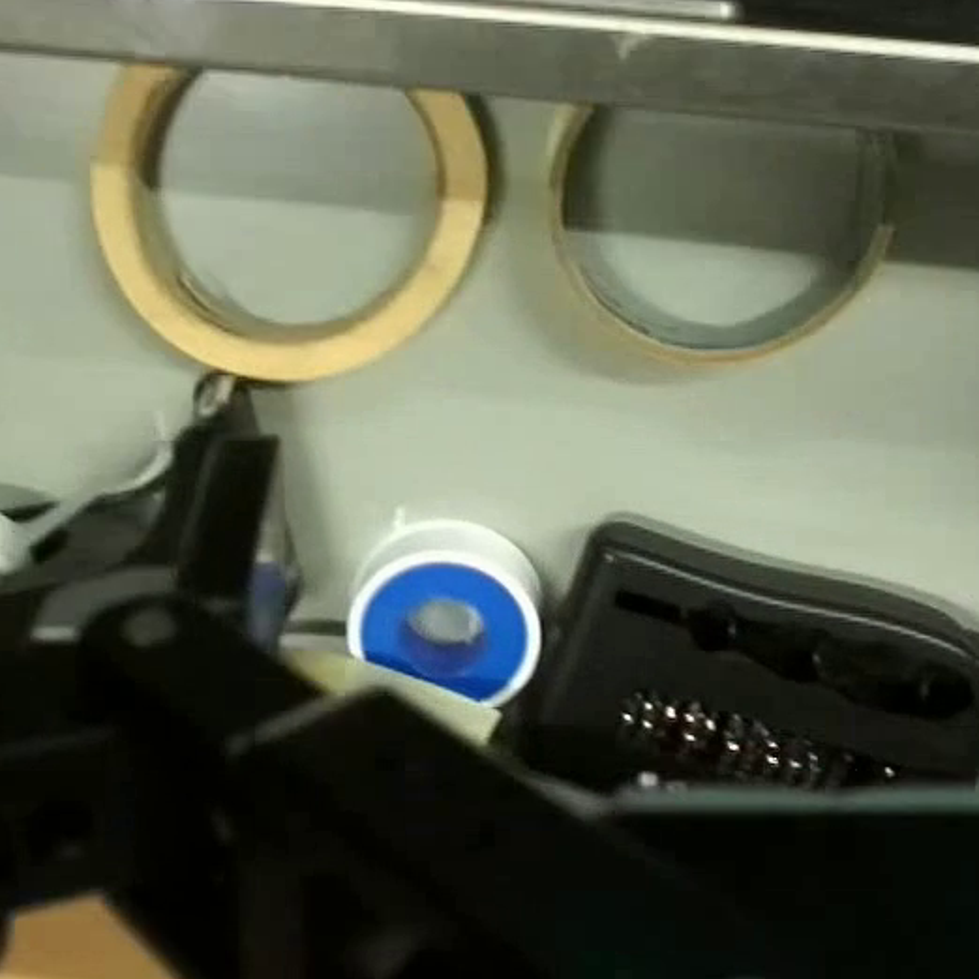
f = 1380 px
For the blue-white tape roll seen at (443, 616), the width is 2.2 in.
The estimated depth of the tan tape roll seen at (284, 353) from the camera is 15.3 in.
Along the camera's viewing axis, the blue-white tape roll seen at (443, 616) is 16.0 in out.
